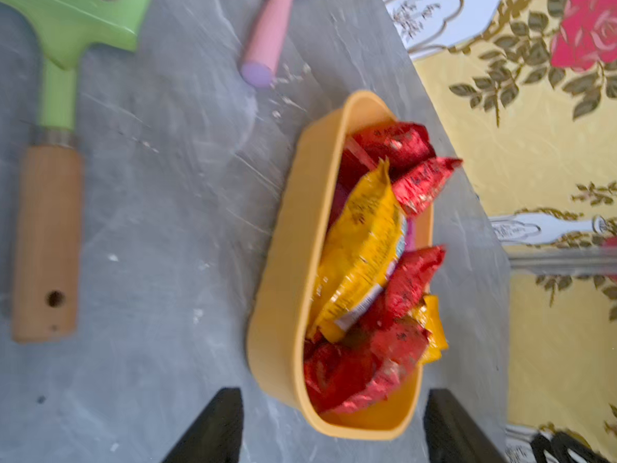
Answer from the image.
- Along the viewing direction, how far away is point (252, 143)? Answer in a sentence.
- I'd estimate 10.8 inches.
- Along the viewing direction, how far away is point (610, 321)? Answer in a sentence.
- The depth is 28.8 inches.
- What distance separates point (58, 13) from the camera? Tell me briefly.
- About 7.0 inches from the camera.
